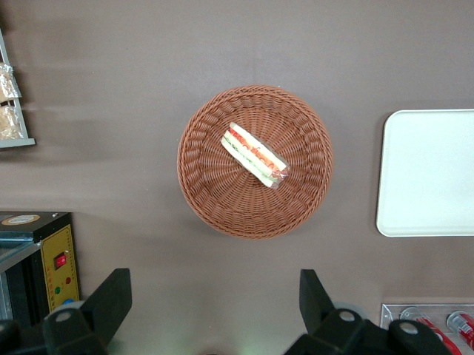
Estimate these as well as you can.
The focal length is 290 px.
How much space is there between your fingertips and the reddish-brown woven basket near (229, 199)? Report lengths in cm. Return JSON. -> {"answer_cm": 43.5}
